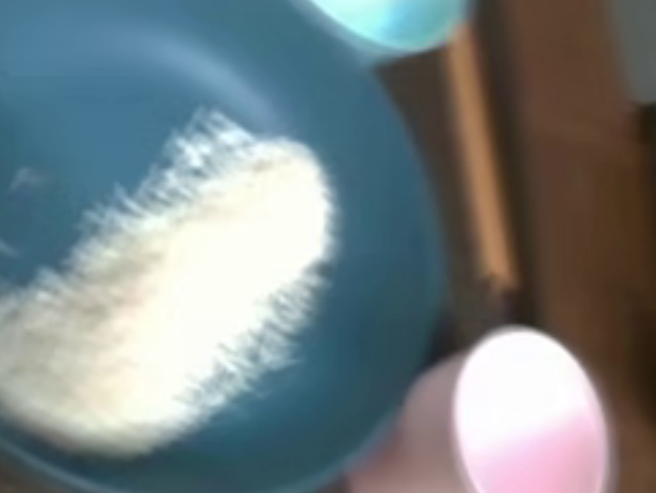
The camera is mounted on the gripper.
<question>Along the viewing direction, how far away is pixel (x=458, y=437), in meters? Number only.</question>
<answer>0.294</answer>
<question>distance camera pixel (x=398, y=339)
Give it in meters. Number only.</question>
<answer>0.341</answer>
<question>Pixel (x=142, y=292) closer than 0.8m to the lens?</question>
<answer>Yes</answer>
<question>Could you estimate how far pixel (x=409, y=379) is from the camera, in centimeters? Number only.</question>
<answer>32.5</answer>
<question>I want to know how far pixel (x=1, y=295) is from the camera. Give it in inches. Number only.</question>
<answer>11.9</answer>
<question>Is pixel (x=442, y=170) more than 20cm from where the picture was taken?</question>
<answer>Yes</answer>
